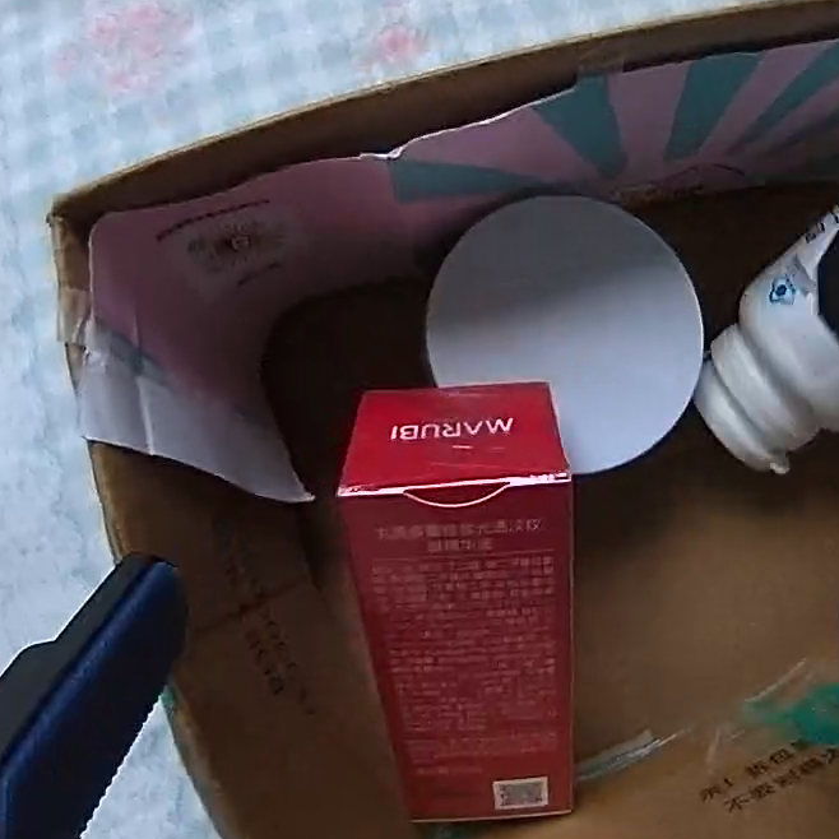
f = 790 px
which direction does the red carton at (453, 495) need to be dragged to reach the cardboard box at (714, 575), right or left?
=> Right
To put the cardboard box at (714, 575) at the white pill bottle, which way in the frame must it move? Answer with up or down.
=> Up
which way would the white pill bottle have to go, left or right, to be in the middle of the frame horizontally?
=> Left
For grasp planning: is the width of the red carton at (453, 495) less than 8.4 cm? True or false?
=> True
